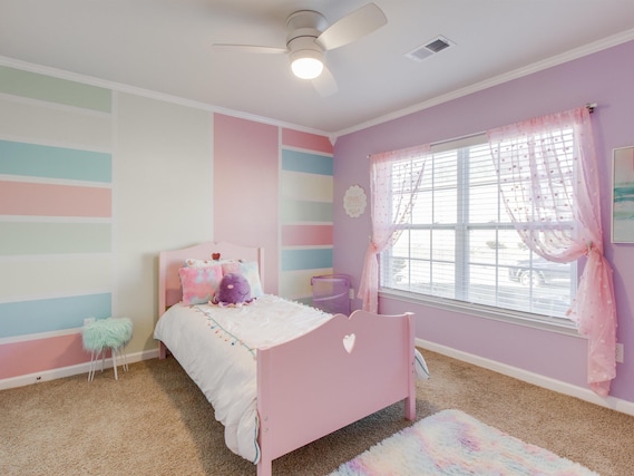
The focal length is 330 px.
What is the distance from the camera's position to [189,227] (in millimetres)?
3389

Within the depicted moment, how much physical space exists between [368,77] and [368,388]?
2.41 metres

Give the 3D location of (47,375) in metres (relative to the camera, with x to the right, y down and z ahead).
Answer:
(-2.18, 1.11, 2.68)

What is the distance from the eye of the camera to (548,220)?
259 centimetres

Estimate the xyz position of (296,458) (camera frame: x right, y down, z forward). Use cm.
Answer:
(-11, 119, 180)

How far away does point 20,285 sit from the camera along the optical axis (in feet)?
8.48

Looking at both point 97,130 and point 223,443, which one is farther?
point 97,130

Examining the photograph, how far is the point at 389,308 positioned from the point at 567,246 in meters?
1.87

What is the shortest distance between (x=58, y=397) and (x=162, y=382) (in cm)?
69

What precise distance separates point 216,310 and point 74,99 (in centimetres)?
213

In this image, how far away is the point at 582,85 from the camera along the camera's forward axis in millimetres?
2451

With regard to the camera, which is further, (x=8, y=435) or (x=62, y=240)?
(x=62, y=240)

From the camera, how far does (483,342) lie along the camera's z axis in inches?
120

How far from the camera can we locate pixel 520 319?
9.19ft

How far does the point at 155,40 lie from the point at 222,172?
4.79 feet

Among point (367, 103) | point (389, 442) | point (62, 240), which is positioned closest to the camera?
point (389, 442)

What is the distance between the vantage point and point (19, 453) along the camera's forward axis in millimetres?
1831

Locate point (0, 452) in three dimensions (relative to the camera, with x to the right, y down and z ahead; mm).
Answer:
(-1756, 1187, 1836)

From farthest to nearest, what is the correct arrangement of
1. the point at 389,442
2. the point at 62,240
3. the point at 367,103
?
1. the point at 367,103
2. the point at 62,240
3. the point at 389,442

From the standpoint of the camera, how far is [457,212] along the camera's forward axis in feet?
10.7

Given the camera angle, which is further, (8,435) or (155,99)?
(155,99)

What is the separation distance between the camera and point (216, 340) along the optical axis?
2145 mm

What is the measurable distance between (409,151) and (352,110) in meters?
0.76
